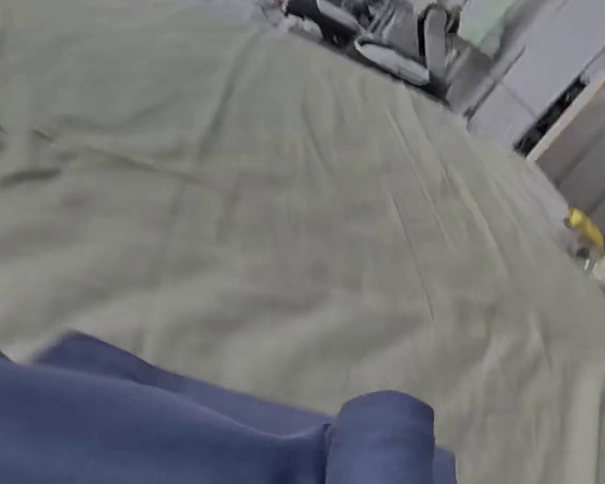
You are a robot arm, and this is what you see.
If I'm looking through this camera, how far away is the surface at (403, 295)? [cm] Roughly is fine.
That's 30 cm.
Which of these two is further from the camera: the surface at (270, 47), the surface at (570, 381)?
The surface at (270, 47).
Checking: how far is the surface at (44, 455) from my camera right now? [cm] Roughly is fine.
Around 10 cm.
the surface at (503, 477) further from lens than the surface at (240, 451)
Yes
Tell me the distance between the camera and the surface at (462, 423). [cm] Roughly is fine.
23 cm or so.
